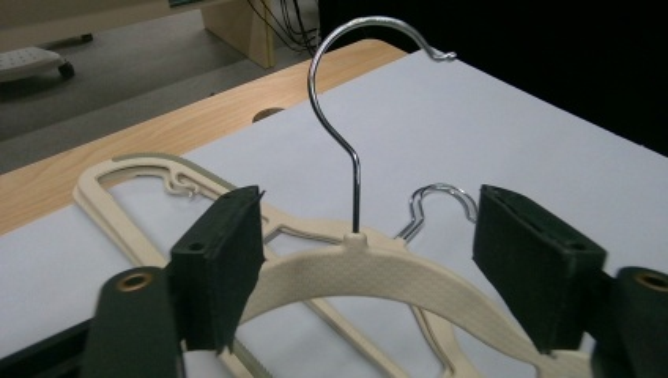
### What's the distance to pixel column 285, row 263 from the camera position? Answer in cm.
about 11.0 centimetres

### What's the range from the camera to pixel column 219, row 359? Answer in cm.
about 18.8 centimetres

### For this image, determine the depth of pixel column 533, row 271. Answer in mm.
about 77 millimetres

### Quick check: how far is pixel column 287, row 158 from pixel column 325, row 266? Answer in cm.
about 19.4 centimetres

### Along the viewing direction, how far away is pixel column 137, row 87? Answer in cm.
about 141.9 centimetres

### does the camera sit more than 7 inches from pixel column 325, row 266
no

